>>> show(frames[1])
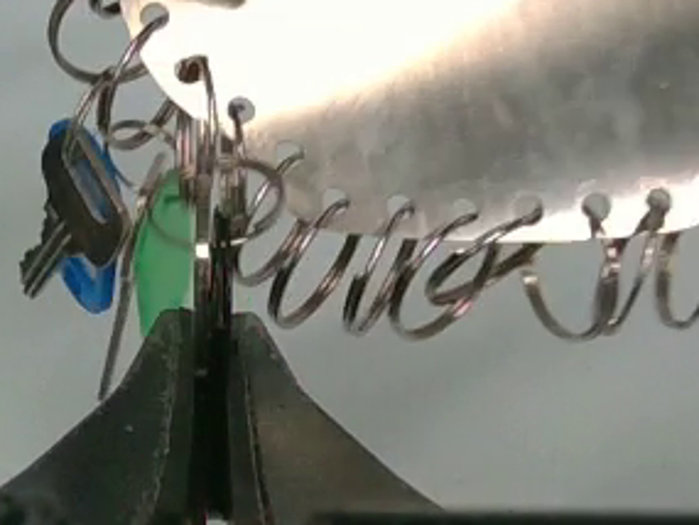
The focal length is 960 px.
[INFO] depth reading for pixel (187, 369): 116 millimetres
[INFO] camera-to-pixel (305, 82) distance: 141 millimetres
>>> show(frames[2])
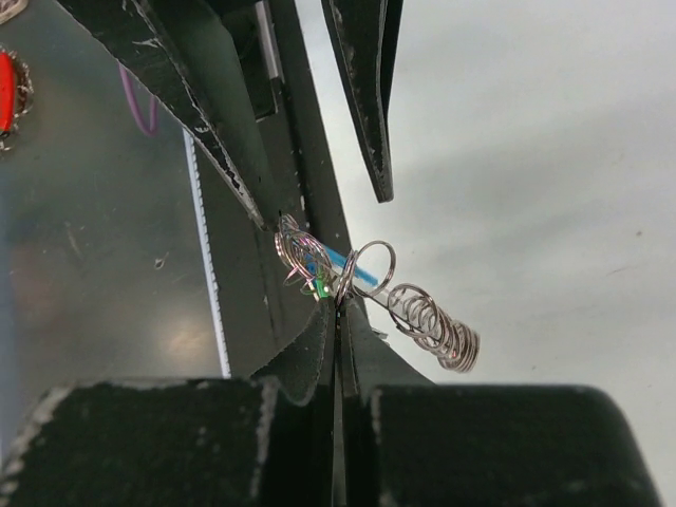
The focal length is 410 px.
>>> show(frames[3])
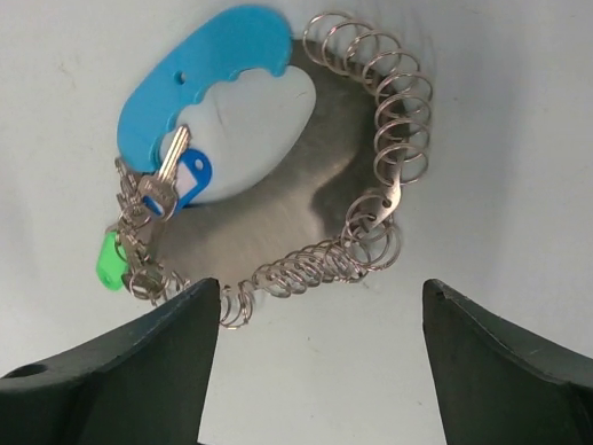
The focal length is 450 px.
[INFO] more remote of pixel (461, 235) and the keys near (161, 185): The keys near (161, 185)
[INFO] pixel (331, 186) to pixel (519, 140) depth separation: 40 millimetres
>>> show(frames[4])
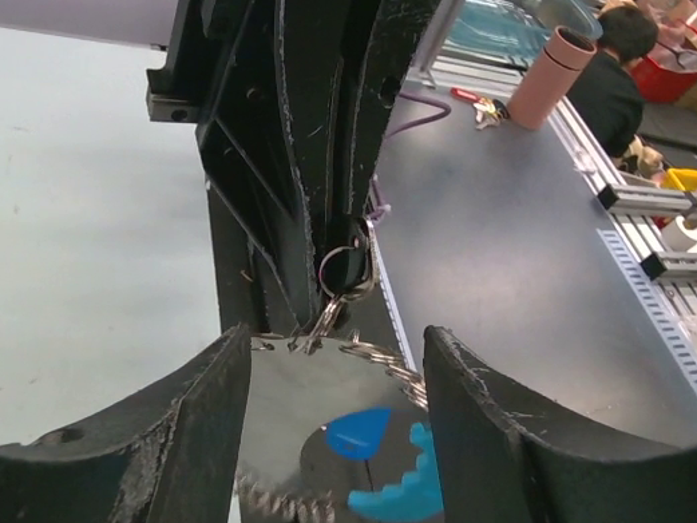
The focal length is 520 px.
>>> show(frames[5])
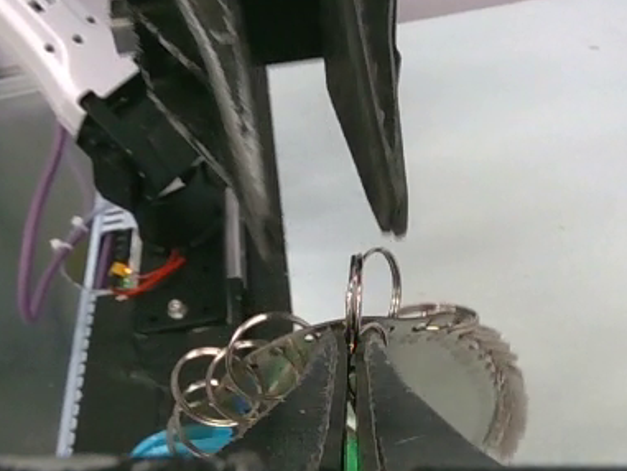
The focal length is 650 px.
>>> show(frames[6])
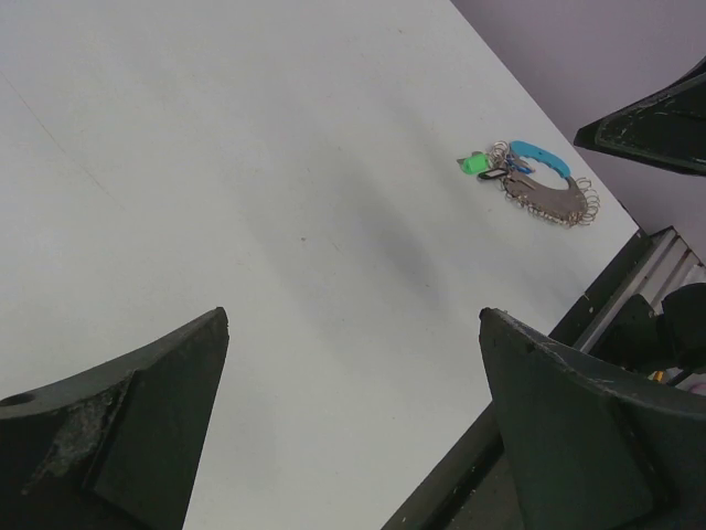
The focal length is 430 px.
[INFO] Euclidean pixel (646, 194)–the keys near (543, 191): 248 millimetres
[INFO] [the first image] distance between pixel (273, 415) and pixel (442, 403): 343 millimetres
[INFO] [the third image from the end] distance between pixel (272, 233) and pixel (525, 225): 532 millimetres
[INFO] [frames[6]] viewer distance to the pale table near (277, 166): 454 millimetres
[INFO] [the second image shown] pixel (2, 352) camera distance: 534 millimetres
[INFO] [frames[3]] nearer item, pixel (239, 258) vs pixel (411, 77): Pixel (411, 77)
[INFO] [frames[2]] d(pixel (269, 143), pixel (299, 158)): 39 millimetres
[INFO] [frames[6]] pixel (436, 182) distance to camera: 542 millimetres
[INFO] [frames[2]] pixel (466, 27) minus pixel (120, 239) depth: -90 millimetres
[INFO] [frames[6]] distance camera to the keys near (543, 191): 621 millimetres
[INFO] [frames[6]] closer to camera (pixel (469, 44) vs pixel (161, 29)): Pixel (161, 29)
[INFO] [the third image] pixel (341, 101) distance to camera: 194 millimetres
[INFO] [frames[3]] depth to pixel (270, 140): 216 millimetres
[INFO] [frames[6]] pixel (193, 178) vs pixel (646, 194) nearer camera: Pixel (193, 178)
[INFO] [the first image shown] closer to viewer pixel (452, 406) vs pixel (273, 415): Pixel (273, 415)
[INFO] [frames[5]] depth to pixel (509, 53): 636 millimetres
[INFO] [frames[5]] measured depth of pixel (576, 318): 431 millimetres
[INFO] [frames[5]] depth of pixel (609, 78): 587 millimetres
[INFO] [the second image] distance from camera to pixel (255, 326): 432 millimetres
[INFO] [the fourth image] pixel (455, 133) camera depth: 734 millimetres
